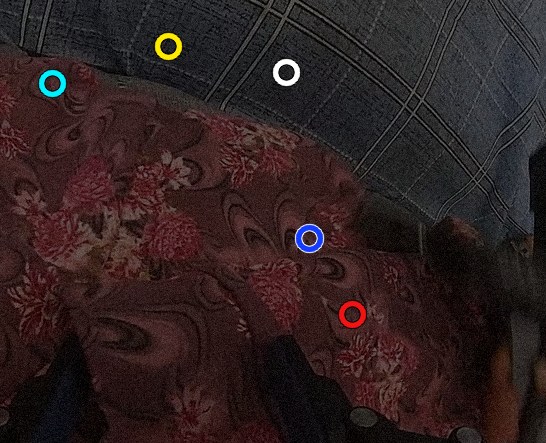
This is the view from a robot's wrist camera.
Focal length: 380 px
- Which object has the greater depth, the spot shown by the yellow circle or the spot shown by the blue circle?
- The spot shown by the yellow circle.
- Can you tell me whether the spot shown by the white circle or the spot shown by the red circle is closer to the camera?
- The spot shown by the red circle.
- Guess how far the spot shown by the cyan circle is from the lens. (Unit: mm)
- 156 mm.
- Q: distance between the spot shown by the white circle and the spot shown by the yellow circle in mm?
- 91 mm.
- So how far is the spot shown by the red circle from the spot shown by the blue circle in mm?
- 46 mm.
